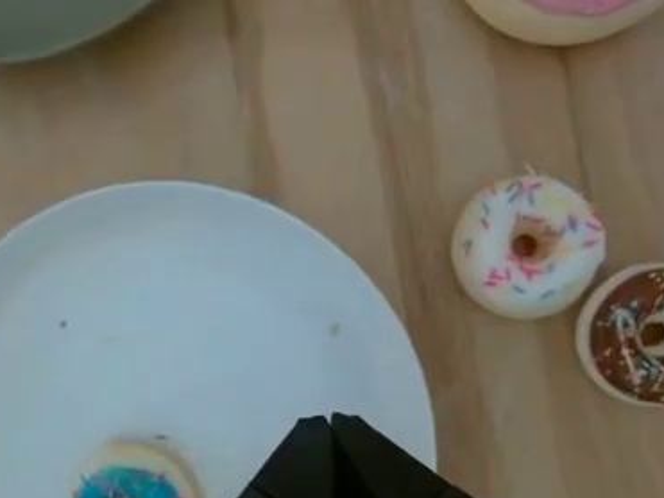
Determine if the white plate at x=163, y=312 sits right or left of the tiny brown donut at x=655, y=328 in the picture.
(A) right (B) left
B
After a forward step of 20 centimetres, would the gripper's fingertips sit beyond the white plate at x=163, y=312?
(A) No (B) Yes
B
